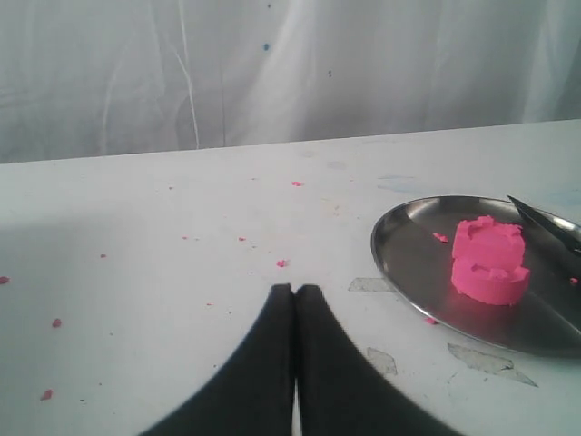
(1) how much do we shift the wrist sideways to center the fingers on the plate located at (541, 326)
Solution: 20.8 centimeters right, more or less.
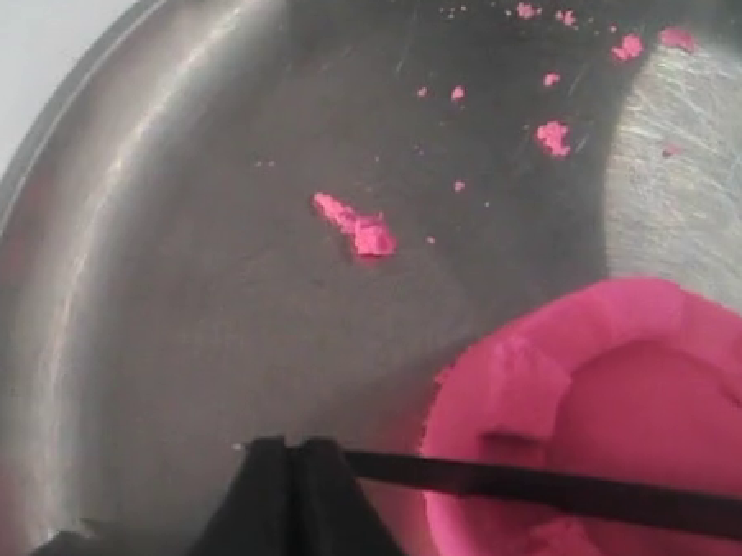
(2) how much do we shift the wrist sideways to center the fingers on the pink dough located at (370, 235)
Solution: 1.6 centimeters right, more or less.
